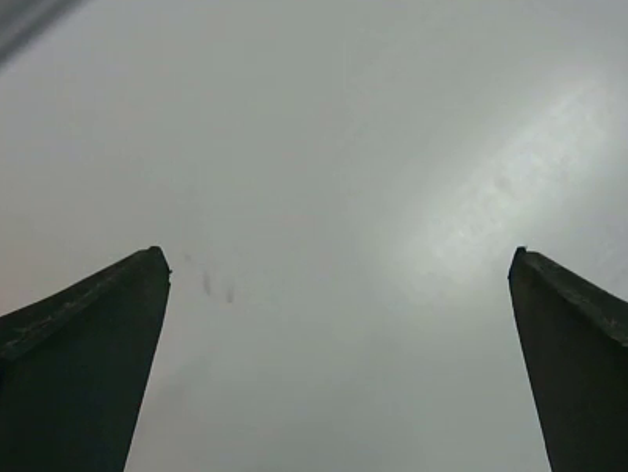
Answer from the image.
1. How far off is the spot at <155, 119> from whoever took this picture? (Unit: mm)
About 424 mm.
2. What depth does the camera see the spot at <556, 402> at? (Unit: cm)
I'd say 11.6 cm.
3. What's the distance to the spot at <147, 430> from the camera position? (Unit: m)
It's about 0.396 m away.
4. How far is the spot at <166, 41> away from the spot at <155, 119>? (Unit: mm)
I get 58 mm.
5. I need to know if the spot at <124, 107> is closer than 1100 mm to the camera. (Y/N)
Y.
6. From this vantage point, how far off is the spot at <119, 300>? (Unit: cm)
Roughly 12.8 cm.
